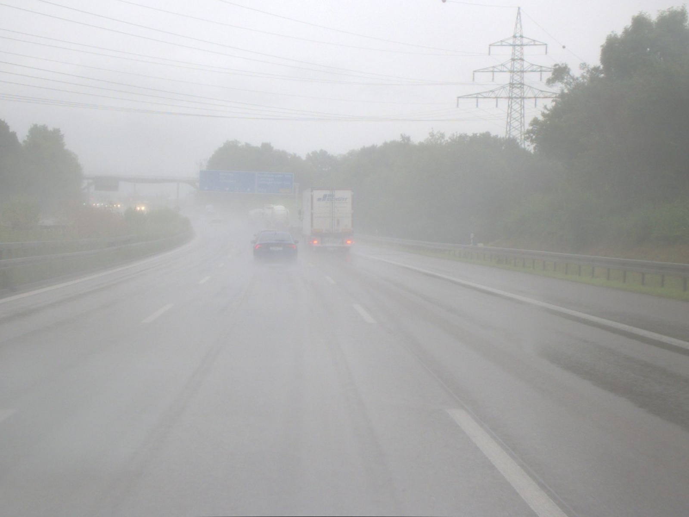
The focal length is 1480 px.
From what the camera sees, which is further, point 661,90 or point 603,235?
point 603,235

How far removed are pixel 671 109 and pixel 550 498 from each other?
51.0m

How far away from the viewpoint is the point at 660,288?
35.7 metres

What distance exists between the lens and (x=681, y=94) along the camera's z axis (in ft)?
187

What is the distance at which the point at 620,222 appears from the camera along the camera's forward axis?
2545 inches

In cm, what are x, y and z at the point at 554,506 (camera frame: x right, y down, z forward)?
(116, 136, 817)

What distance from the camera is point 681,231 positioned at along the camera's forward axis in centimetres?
5304

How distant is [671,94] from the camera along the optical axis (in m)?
57.1

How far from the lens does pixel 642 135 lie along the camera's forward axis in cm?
6556

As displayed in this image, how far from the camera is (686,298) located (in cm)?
3289

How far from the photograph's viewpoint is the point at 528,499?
841cm

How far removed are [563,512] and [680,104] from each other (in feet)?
168

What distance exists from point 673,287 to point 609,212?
1212 inches

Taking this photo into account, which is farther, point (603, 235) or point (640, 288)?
point (603, 235)

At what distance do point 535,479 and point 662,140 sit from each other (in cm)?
5805

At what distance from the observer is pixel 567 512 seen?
794 cm

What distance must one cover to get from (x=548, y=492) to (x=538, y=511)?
0.65 meters

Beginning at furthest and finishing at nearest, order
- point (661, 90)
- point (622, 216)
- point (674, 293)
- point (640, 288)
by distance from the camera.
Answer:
1. point (622, 216)
2. point (661, 90)
3. point (640, 288)
4. point (674, 293)

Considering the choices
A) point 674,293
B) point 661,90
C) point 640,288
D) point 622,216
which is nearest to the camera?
point 674,293

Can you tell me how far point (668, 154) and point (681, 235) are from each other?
1162 centimetres

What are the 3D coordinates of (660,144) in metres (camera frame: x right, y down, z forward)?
(13.86, -4.96, 65.07)

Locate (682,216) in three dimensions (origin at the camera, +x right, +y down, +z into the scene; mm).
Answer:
(12043, -1497, 52887)
